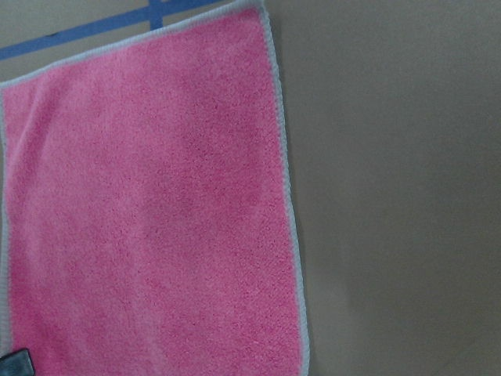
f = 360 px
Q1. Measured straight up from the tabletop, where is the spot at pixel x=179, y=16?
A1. about 0 mm

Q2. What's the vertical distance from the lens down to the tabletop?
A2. about 214 mm

